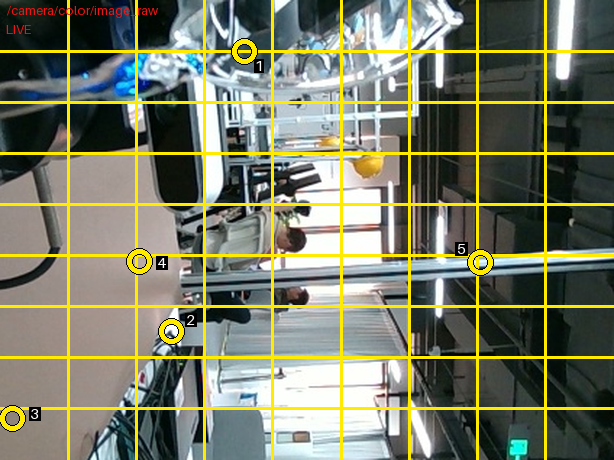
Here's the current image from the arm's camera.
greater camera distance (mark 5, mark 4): mark 5
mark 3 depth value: 0.52 meters
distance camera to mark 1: 0.14 meters
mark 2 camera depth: 1.26 meters
